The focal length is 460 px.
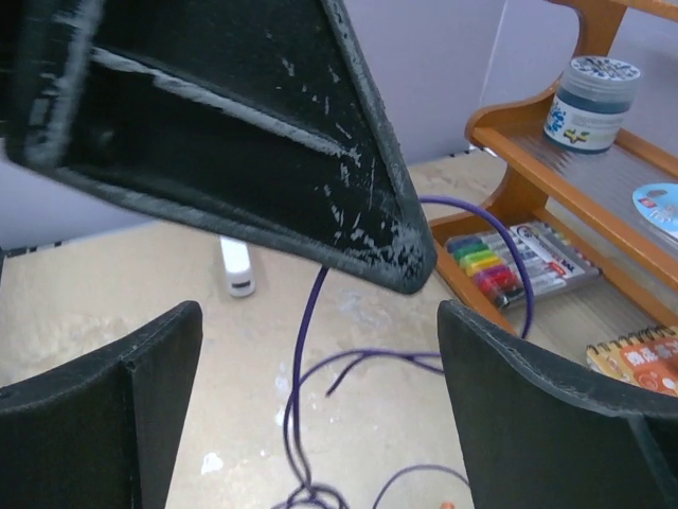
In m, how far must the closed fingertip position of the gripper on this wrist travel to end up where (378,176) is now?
0.064

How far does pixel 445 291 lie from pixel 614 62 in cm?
27.3

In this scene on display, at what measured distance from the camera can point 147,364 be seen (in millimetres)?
100

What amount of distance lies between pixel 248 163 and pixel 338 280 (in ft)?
1.436

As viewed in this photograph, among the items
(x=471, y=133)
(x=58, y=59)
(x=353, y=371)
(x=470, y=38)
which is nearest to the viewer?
(x=58, y=59)

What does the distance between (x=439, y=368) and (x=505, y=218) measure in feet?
0.740

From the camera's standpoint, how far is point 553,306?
49.8 cm

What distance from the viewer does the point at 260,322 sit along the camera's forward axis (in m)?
0.478

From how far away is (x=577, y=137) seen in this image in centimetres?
43.8

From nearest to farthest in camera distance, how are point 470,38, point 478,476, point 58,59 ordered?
point 58,59
point 478,476
point 470,38

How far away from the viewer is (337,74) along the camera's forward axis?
89mm

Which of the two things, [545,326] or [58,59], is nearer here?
[58,59]

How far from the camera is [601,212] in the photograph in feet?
1.211

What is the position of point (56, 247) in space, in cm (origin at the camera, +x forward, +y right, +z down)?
(55.6, -35.1, -0.9)

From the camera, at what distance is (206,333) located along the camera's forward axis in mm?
465

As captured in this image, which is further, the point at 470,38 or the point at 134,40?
the point at 470,38

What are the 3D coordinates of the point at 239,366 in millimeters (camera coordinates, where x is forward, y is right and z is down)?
(438, -96, 108)

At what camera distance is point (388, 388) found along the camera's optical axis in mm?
425

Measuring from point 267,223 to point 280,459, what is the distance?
328 millimetres

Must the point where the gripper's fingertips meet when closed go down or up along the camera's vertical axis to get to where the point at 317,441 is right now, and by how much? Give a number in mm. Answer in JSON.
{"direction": "down", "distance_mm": 140}

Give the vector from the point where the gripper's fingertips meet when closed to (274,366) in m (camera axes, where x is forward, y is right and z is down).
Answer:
(0.290, -0.055, 0.090)

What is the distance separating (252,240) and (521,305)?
1.523 ft

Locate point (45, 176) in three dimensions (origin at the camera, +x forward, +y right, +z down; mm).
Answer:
(77, -51, -13)

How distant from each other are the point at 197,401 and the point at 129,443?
0.341 m

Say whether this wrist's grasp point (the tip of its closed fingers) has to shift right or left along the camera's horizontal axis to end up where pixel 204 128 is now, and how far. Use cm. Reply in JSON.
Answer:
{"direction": "left", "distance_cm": 1.9}

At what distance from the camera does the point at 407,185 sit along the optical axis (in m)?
0.097

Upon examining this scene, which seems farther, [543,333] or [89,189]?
[543,333]
